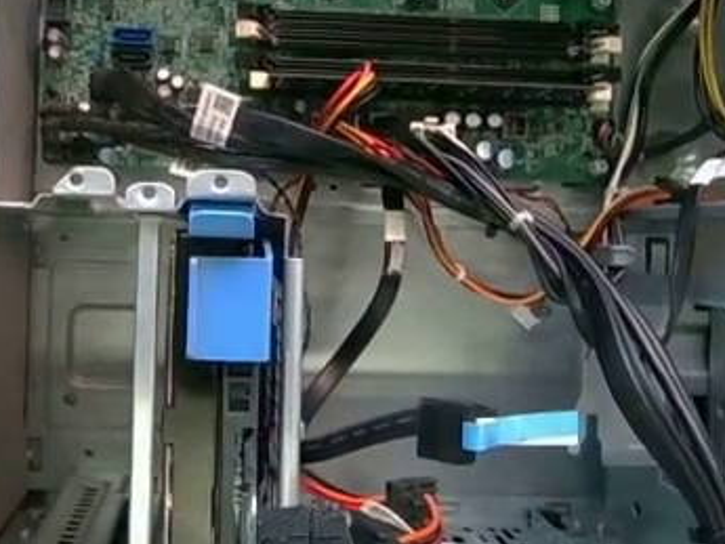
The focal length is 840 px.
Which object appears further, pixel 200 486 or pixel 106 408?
pixel 106 408

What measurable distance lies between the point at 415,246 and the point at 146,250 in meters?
0.187

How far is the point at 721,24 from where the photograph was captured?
38.8 centimetres

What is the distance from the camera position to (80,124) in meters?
0.290

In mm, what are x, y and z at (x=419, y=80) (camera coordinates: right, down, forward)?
(22, -74, 323)

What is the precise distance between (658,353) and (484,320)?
0.106 metres

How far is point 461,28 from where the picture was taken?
35.2 cm

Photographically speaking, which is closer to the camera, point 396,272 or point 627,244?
point 396,272

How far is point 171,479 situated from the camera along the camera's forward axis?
0.212 metres

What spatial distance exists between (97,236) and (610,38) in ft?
0.751

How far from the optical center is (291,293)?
0.726 feet

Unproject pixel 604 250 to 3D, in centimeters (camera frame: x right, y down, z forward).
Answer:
(9.5, -0.9, 34.5)

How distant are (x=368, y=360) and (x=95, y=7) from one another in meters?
0.192

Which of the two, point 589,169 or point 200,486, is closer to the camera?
point 200,486

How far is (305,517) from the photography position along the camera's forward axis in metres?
0.158

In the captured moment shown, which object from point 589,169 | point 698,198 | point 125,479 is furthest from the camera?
point 589,169

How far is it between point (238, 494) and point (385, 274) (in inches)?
4.62

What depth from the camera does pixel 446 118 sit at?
13.66 inches

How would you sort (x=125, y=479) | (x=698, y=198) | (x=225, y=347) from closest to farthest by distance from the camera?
(x=225, y=347) → (x=698, y=198) → (x=125, y=479)

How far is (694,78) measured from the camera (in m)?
0.358

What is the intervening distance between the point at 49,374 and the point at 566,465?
23.1 cm

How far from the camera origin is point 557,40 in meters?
0.358

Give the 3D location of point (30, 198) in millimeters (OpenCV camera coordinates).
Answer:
(-136, -30, 327)
